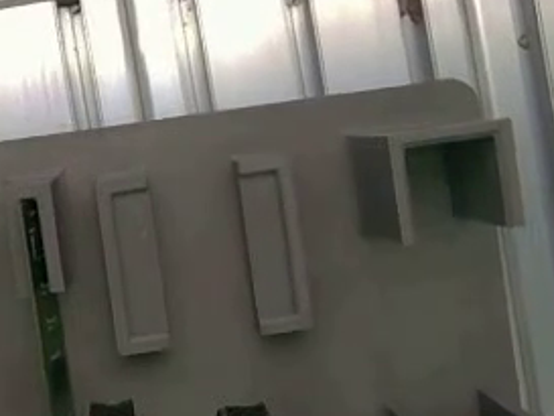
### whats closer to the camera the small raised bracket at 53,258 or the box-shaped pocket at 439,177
small raised bracket

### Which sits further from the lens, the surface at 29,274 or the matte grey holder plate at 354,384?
matte grey holder plate at 354,384

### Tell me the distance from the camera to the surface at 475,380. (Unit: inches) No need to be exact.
12

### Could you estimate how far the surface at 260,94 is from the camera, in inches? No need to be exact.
11

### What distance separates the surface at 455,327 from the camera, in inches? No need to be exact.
12

